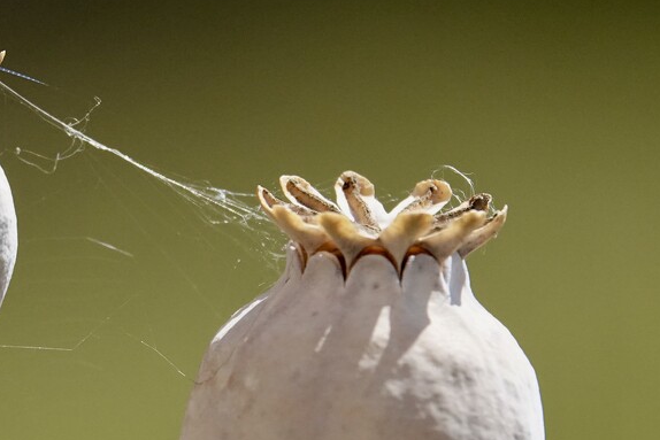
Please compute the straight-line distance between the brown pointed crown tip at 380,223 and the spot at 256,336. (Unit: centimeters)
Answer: ~1.9 cm
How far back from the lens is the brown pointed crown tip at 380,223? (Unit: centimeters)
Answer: That's 23.7 cm.
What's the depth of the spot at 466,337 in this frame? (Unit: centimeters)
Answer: 23.0 cm or so.
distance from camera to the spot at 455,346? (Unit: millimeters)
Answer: It's roughly 228 mm from the lens.
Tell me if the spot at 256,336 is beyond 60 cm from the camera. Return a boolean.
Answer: false
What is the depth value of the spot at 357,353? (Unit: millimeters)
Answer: Estimated at 226 mm.
